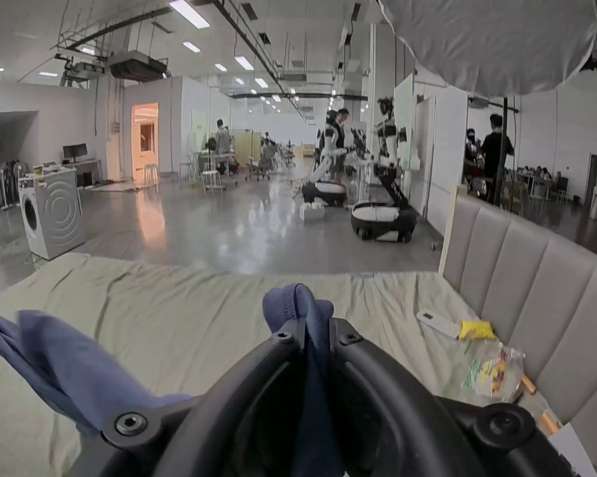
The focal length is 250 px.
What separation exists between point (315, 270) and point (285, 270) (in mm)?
246

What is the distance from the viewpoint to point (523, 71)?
1.703 ft

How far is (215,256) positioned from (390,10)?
2295 millimetres

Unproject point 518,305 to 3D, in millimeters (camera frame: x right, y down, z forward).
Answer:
(582, 200, 496)

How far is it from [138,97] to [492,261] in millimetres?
8471

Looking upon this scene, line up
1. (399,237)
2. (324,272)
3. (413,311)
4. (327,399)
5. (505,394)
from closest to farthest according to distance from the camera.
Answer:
(327,399), (505,394), (413,311), (324,272), (399,237)

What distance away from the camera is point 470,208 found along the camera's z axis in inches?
30.05

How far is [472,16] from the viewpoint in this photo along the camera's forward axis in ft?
1.61

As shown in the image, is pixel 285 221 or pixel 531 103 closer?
pixel 285 221

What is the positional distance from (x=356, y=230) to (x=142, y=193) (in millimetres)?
4708

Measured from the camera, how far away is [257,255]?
7.895 ft

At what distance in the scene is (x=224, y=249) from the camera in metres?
2.52

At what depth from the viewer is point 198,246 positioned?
2548 mm

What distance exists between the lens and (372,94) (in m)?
4.98

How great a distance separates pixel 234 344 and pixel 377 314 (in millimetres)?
445

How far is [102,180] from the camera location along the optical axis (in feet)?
18.94

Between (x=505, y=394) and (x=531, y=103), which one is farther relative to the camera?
(x=531, y=103)

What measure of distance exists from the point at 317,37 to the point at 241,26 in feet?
7.08

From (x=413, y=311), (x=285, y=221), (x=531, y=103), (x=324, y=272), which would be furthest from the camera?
(x=531, y=103)

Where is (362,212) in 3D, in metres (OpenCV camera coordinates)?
(0.680, -0.273, 2.642)

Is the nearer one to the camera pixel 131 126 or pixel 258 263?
pixel 258 263

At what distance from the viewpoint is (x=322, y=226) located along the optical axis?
314.6 centimetres

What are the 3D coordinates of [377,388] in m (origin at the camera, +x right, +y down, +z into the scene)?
(0.022, 0.044, 0.064)
